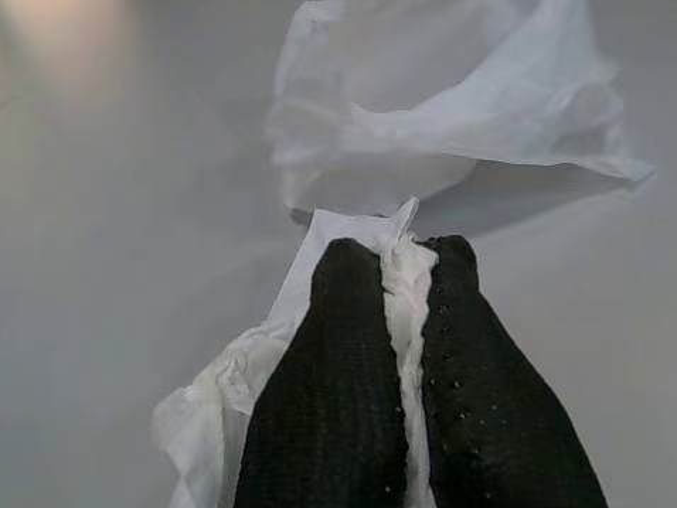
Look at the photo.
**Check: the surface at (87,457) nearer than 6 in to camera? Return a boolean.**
True

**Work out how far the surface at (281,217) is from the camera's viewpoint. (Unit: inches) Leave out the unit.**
6.1

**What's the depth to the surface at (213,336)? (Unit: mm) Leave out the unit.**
124

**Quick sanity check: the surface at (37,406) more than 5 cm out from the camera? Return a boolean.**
True

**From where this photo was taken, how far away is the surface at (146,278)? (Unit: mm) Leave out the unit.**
147

